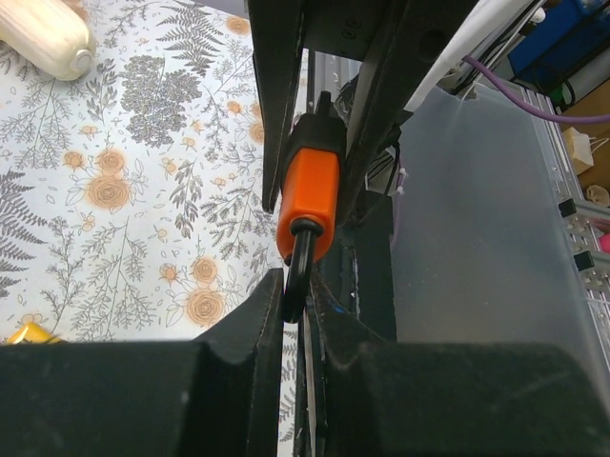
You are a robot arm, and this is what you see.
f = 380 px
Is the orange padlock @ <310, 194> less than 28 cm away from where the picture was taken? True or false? True
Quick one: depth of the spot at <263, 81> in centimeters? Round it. 13
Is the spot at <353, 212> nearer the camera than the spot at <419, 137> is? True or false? True
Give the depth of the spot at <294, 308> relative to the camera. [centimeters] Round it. 12
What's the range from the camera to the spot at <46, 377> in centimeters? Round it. 3
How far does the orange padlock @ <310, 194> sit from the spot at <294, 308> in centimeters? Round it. 4
